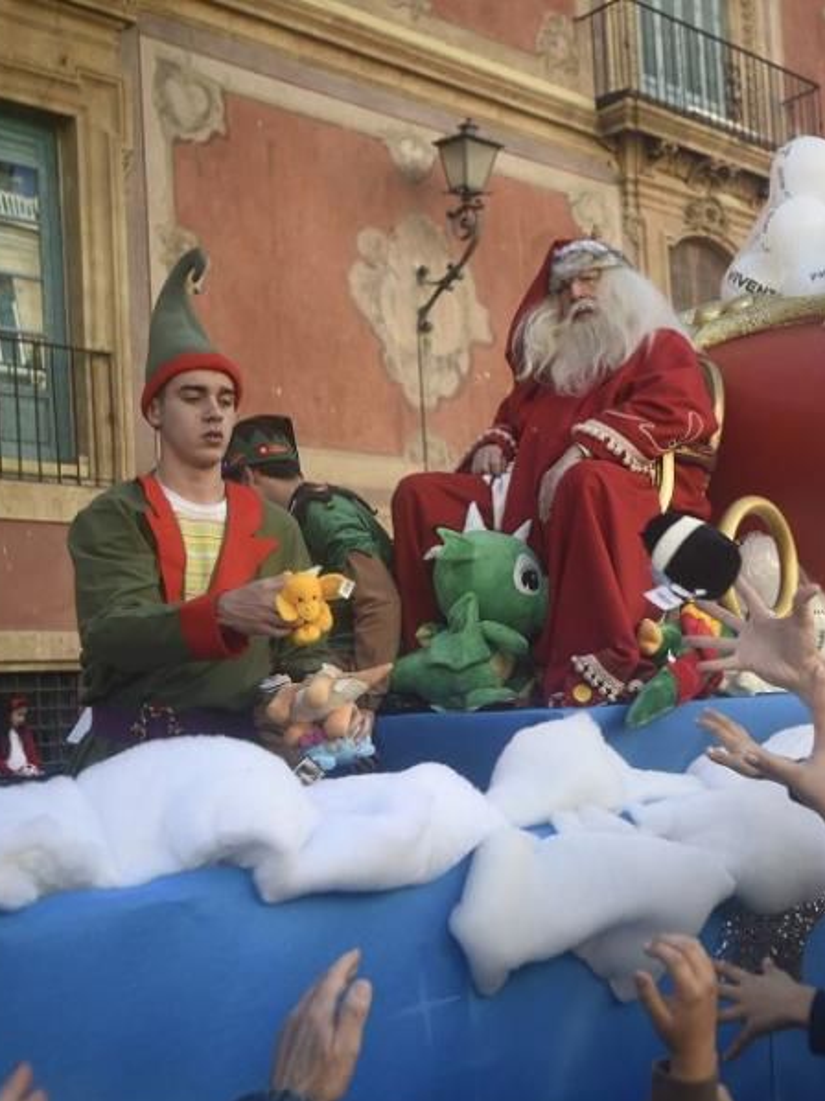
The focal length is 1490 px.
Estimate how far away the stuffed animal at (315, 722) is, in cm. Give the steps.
Opposite edges: (257, 720), (374, 720)
Physical span ~ 17.0 cm
Apparent span = 374 - 257 = 117 px
Distance = focal length * physical span / apparent span = 1490 * 17.0 / 117 = 216.5 cm
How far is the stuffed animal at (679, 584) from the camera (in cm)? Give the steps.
Opposite edges: (670, 510), (649, 723)
Physical span ~ 38.5 cm
Apparent span = sqrt((670 - 649)**2 + (723 - 510)**2) = 214 px
Distance = focal length * physical span / apparent span = 1490 * 38.5 / 214 = 268.1 cm
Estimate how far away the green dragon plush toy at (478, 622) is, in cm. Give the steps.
Opposite edges: (475, 506), (416, 707)
Physical span ~ 38.9 cm
Apparent span = sqrt((475 - 416)**2 + (707 - 506)**2) = 209 px
Distance = focal length * physical span / apparent span = 1490 * 38.9 / 209 = 277.3 cm
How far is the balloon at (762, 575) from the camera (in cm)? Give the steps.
Opposite edges: (763, 532), (760, 603)
Physical span ~ 14.8 cm
Apparent span = sqrt((763 - 760)**2 + (603 - 532)**2) = 71 px
Distance = focal length * physical span / apparent span = 1490 * 14.8 / 71 = 310.6 cm
